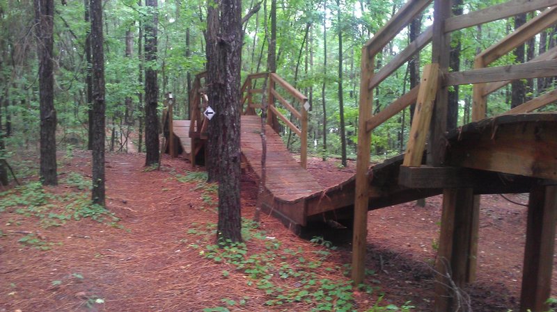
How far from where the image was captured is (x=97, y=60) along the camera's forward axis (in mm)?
7434

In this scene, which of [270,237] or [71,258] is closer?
[71,258]

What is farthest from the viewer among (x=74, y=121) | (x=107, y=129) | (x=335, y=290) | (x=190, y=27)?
(x=107, y=129)

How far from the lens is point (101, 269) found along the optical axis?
5152 millimetres

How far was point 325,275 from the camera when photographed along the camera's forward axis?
18.5 feet

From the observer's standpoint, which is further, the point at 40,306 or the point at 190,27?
the point at 190,27

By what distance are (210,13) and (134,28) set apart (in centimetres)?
846

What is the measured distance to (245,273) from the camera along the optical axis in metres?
5.30

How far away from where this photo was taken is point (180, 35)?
64.5 ft

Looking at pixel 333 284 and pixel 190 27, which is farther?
pixel 190 27

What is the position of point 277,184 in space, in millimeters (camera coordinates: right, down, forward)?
(-21, 575, 8250)

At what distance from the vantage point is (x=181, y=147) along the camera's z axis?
622 inches

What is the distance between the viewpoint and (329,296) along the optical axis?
4984 mm

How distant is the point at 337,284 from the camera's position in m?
5.36

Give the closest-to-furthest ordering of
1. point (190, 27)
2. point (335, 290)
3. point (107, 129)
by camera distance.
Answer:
point (335, 290) < point (190, 27) < point (107, 129)

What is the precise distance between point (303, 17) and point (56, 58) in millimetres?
7490

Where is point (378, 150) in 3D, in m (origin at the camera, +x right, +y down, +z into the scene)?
(5.63, -0.31, 23.11)

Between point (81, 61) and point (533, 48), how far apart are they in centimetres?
1355

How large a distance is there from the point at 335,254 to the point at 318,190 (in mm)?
1810

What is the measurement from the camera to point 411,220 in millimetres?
8898

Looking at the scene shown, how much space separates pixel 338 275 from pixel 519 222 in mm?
5029

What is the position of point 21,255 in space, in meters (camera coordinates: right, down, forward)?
(-3.34, 1.29, 5.32)

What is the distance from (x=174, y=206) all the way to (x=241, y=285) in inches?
164
